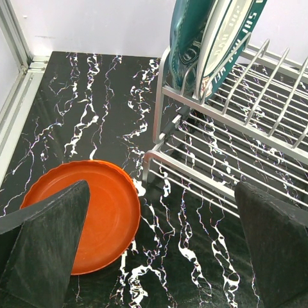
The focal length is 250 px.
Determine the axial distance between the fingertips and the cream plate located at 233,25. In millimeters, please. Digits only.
269
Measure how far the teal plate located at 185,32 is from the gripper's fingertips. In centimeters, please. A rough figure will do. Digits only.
16
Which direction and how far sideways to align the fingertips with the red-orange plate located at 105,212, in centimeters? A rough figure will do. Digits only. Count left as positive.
10
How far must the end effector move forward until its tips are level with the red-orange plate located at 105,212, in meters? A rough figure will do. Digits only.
0.11
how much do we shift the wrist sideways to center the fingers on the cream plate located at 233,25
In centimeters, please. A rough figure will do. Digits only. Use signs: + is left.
-9
